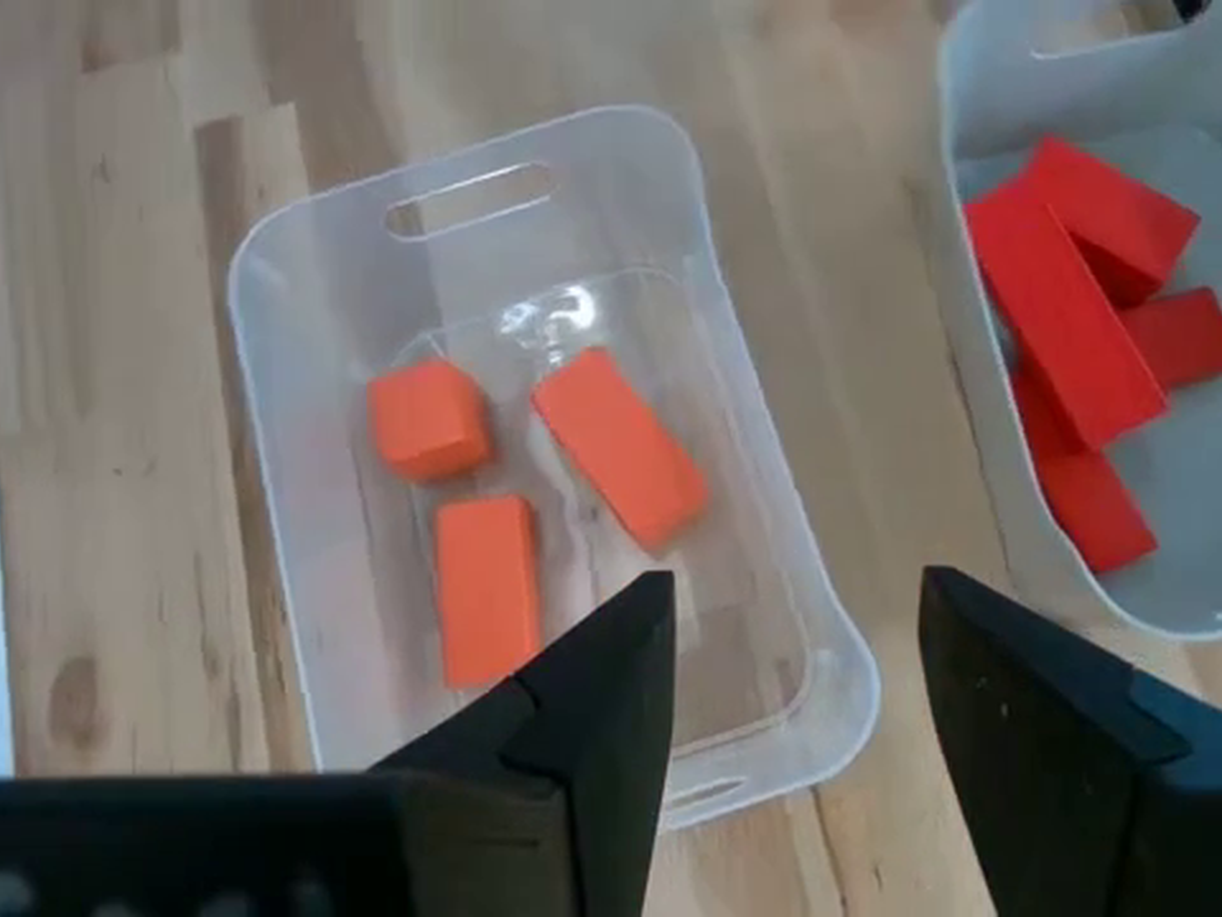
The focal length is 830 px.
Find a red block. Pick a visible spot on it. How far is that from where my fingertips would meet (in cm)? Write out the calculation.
Where the fingertips would meet: pixel (807, 602), depth: about 10.9 cm
Red block: pixel (1129, 225), depth: about 28.4 cm
Forward = object depth - fingertip depth = 28.4 - 10.9 = 17.5 cm
Right of the fingertips: about 12.8 cm
Down from the fingertips: about -10.0 cm
Straight-line distance = sqrt(forward^2 + right^2 + down^2) = sqrt(17.5^2 + 12.8^2 + (-10.0)^2) = 23.9 cm
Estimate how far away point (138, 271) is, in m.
0.33
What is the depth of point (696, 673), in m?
0.29
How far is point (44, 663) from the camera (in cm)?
29.2
